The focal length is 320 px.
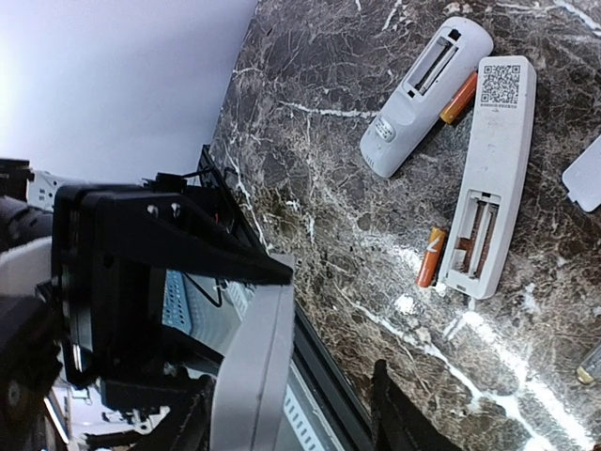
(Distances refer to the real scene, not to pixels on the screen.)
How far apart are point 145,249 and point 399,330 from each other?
20.0 centimetres

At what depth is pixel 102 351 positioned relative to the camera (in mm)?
128

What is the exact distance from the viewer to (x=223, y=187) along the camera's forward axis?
578 millimetres

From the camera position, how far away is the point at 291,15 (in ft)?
1.367

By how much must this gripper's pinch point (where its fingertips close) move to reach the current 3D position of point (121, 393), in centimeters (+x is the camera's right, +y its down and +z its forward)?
(-7.8, 2.4, 2.6)

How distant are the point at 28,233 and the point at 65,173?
24.66 inches

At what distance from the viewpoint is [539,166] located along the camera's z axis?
15.0cm

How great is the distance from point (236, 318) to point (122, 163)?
0.458 meters

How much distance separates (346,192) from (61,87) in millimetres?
622

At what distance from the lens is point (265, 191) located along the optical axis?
17.38 inches

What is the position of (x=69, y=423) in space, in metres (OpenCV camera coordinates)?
(-2.243, 1.994, 2.294)

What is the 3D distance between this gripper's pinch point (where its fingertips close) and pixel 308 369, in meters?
0.255

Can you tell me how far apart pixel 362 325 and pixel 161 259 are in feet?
0.673

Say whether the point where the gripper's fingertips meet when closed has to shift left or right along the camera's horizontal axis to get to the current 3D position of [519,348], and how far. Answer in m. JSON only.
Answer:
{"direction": "right", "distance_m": 0.137}

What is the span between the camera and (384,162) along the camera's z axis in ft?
0.791

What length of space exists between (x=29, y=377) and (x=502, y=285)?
234mm

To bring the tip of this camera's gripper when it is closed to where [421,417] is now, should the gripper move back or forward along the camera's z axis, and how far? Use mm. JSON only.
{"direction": "back", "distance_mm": 29}

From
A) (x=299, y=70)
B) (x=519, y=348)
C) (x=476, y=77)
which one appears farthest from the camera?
(x=299, y=70)

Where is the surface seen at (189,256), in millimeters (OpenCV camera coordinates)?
(-38, 11, 114)

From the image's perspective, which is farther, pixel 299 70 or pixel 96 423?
pixel 96 423

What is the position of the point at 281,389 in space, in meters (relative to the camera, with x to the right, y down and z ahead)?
(-0.003, 0.045, 0.080)

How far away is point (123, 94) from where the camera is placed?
0.581 metres

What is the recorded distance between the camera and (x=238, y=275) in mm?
119

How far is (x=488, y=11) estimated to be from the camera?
16.9cm

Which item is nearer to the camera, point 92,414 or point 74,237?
point 74,237

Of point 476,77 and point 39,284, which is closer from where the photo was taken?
point 39,284

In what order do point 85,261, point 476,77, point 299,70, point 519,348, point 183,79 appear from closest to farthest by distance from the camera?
point 85,261, point 519,348, point 476,77, point 299,70, point 183,79
